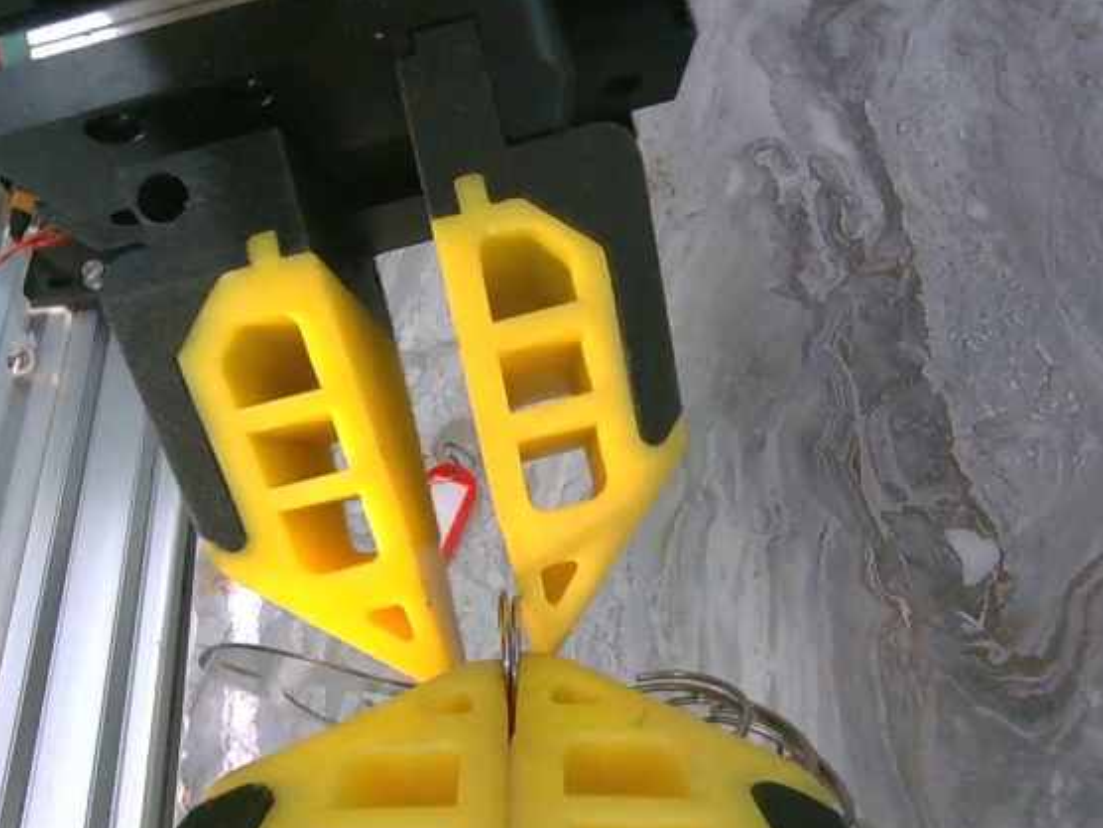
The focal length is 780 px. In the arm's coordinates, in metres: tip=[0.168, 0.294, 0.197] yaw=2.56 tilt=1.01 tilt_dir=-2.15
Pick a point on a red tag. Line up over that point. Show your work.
Red tag: pixel (453, 505)
Where the gripper would land: (510, 820)
Offset right in the picture ≈ -0.020 m
Offset up in the picture ≈ 0.107 m
Picture right, in the arm's axes = (cos(yaw), sin(yaw)) = (cos(2.56), sin(2.56)) = (-0.836, 0.549)
Picture up, in the arm's axes = (-sin(yaw), cos(yaw)) = (-0.549, -0.836)
Move = offset right * picture right + offset up * picture up = -0.020 * (-0.836, 0.549) + 0.107 * (-0.549, -0.836) = (-0.042, -0.100) m
Goal = tip + move = (0.168, 0.294) + (-0.042, -0.100) = (0.126, 0.194) m
Length of the move = sqrt((-0.042)^2 + (-0.100)^2) = 0.108 m
Lined up already (within 0.02 m)? 0.108 >= 0.02, so no
